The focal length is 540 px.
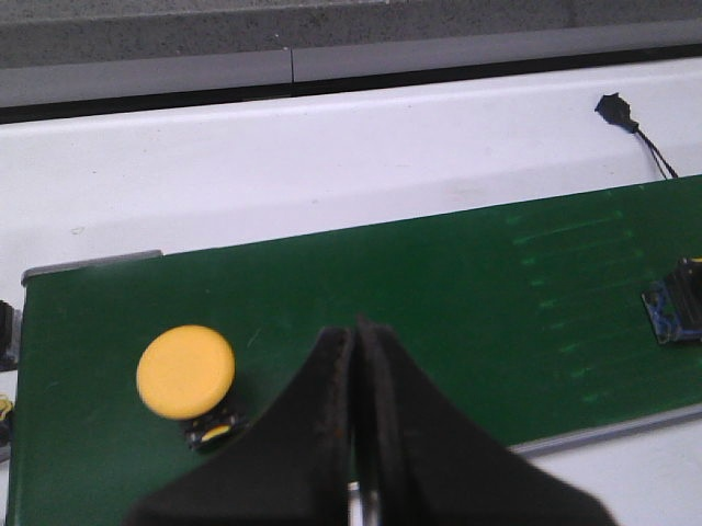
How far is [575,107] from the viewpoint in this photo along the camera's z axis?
1.641 feet

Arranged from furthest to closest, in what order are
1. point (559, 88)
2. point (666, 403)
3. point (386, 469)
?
point (559, 88)
point (666, 403)
point (386, 469)

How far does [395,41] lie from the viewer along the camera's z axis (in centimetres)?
45.6

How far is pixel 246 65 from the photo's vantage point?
0.453 metres

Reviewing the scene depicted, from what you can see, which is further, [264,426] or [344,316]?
[344,316]

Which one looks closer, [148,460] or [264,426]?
[264,426]

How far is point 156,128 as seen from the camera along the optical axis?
457mm

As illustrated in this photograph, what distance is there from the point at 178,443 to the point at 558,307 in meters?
0.225

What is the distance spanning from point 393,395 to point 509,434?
226 mm

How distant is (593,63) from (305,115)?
0.955 feet

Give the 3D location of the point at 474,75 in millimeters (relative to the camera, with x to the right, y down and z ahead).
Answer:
(116, -155, 511)

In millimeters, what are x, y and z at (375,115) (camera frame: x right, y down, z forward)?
(21, -110, 481)

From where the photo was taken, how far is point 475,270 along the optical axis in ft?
1.088

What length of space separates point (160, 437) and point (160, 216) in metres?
0.189

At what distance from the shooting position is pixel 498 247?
341mm

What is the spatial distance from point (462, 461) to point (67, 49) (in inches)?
17.31

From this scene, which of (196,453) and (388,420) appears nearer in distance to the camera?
(388,420)

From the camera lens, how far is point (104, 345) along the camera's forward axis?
29.6 centimetres

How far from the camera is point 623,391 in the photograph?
0.980 ft

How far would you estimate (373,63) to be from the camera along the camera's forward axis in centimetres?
48.0

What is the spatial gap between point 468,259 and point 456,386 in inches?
3.16

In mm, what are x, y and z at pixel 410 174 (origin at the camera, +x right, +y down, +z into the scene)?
(49, -54, 450)

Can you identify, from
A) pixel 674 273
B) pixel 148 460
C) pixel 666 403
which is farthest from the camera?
pixel 674 273
